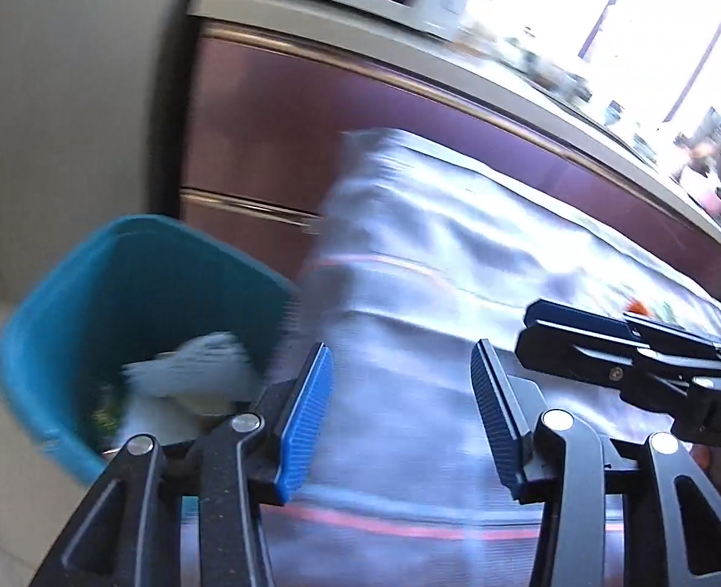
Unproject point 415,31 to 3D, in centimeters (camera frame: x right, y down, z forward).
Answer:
(10.7, -56.5, 65.8)

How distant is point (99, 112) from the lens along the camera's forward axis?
0.41 metres

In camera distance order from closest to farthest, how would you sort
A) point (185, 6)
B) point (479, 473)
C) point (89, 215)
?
point (479, 473) < point (185, 6) < point (89, 215)

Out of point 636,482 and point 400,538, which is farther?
point 400,538

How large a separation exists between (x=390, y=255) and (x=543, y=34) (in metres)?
1.22

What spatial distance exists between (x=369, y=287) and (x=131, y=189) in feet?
1.71

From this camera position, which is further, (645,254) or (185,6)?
(645,254)

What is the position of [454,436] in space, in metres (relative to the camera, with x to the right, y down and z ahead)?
(0.045, 0.073, 0.174)

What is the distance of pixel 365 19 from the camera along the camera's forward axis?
1.819ft

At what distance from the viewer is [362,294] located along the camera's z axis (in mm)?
216

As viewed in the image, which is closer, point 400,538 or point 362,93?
point 400,538

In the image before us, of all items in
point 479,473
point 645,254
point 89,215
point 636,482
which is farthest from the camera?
point 89,215

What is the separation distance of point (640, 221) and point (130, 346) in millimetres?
1154

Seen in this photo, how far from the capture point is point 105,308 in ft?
0.88

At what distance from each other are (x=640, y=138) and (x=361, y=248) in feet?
4.82

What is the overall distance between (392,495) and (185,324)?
25.1 centimetres

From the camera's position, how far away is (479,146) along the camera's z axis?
62.4 centimetres

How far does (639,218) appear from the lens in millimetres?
803

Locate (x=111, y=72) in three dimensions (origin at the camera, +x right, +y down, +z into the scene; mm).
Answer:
(-366, -292, 368)

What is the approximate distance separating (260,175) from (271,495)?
645 millimetres

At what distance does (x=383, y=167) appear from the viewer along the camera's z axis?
1.095 ft

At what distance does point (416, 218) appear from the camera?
282mm

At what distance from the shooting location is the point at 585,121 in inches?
40.45
